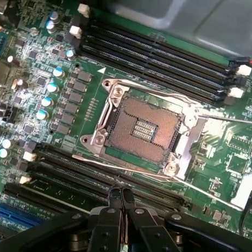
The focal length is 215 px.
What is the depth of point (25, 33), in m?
0.200
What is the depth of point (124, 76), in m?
0.198
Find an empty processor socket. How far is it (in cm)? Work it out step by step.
Location: (140, 127)
Edges: (115, 120), (174, 141)
Size in the image = √((174 - 115)² + (141 - 120)²) = 63 px
Actual size ≈ 5.7 cm
Distance = focal length × actual size / size in the image = 215 × 5.7 / 63 = 19.5 cm
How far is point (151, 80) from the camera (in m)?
0.193
